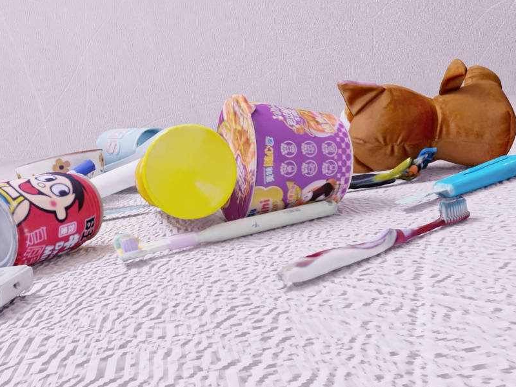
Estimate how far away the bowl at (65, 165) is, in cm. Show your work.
Opposite edges: (15, 174), (104, 161)
Real span across the line of sight ≈ 11.7 cm
Apparent span = √((104 - 15)² + (174 - 161)²) = 90 px
Focal length ≈ 590 px
Distance = focal length × real span / apparent span = 590 × 11.7 / 90 = 76.7 cm
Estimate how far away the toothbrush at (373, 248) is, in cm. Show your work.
Opposite edges: (280, 280), (466, 204)
Real span across the line of sight ≈ 12.6 cm
Apparent span = √((466 - 280)² + (280 - 204)²) = 201 px
Distance = focal length × real span / apparent span = 590 × 12.6 / 201 = 37.0 cm
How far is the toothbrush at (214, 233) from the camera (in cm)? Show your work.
Opposite edges: (116, 248), (337, 203)
Real span across the line of sight ≈ 17.3 cm
Apparent span = √((337 - 116)² + (248 - 203)²) = 226 px
Distance = focal length × real span / apparent span = 590 × 17.3 / 226 = 45.2 cm
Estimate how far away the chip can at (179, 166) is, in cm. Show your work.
Opposite edges: (135, 171), (236, 171)
Real span across the line of sight ≈ 9.3 cm
Apparent span = 236 - 135 = 101 px
Distance = focal length × real span / apparent span = 590 × 9.3 / 101 = 54.3 cm
